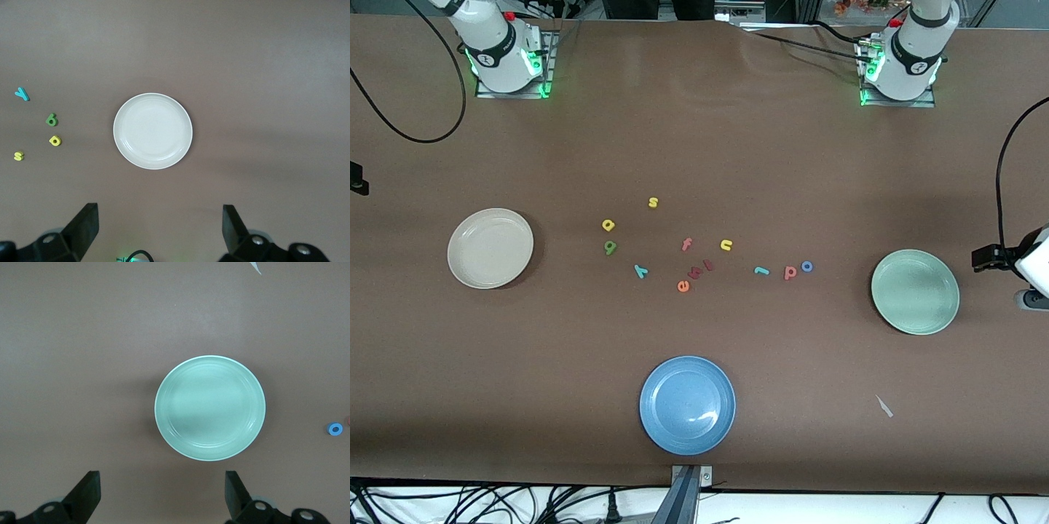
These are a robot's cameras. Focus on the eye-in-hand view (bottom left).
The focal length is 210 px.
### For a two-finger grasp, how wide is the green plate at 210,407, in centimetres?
19.7

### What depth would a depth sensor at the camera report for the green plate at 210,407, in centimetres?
40.1

